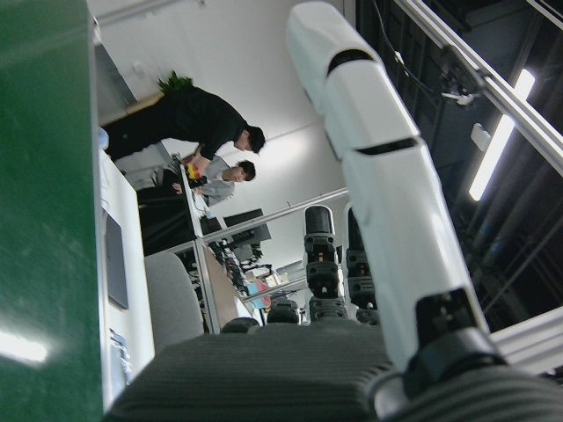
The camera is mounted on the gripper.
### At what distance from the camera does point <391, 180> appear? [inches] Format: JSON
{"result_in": 3.7}

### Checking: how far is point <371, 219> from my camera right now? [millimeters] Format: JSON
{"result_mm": 93}

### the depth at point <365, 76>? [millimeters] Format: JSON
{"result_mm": 109}

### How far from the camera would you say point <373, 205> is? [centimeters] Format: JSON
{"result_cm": 9.4}

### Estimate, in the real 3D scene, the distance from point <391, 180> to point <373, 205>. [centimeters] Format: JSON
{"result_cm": 0.7}

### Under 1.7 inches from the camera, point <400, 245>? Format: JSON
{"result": false}

